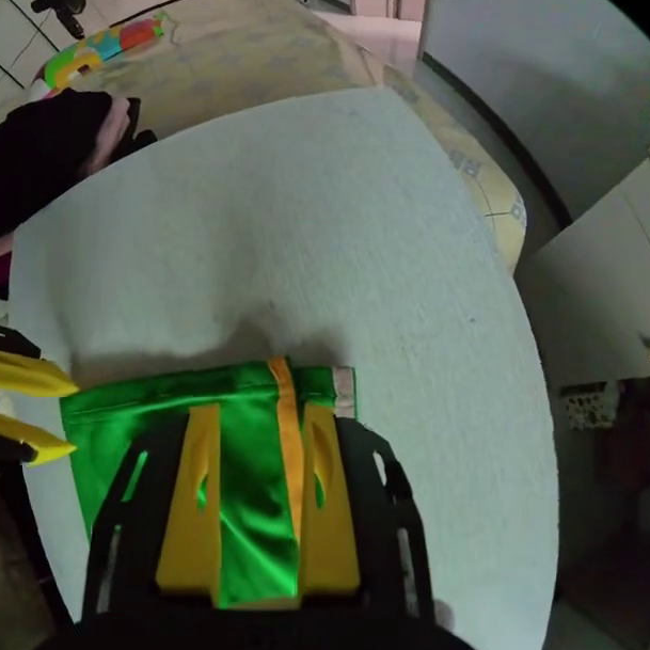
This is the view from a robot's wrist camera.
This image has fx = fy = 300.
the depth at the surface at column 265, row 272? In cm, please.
17.8 cm

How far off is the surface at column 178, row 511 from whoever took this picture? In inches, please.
2.3 in

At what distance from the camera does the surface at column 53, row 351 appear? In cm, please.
15.8 cm

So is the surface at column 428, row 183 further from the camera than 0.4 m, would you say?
No

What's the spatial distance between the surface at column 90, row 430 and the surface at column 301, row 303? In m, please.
0.158 m

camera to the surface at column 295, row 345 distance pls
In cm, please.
16.6 cm

